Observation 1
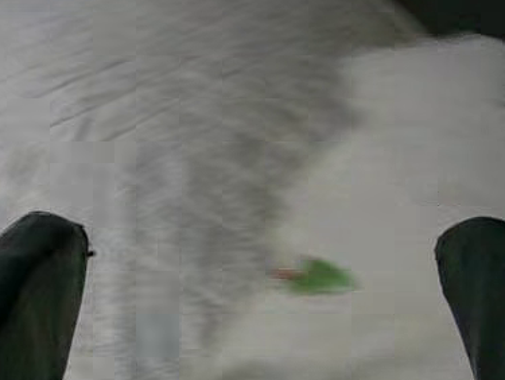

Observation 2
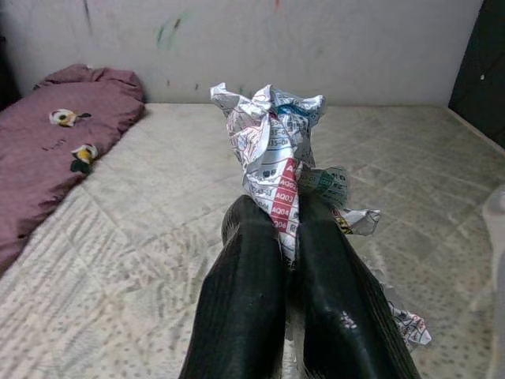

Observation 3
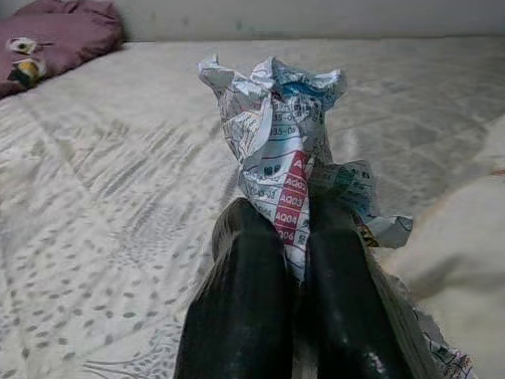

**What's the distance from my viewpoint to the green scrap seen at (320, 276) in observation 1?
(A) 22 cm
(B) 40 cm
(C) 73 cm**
(B)

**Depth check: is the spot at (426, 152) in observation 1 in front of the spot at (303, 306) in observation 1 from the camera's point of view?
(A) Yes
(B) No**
(B)

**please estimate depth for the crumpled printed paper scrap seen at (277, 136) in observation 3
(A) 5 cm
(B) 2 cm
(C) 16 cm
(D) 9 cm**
(D)

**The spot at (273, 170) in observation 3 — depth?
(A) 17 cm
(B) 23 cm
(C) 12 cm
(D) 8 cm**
(D)

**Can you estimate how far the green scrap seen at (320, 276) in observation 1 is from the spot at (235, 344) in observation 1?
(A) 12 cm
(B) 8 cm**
(B)

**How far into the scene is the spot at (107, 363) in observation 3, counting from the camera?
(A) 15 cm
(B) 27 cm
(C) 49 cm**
(B)

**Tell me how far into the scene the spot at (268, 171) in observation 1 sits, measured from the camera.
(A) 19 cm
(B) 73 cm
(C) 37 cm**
(B)

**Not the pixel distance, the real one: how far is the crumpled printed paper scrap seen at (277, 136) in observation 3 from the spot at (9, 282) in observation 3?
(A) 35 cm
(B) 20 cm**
(A)

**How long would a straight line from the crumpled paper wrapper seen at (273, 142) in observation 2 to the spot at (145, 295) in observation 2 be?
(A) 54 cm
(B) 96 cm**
(A)

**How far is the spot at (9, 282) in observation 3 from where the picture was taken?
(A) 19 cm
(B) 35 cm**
(B)

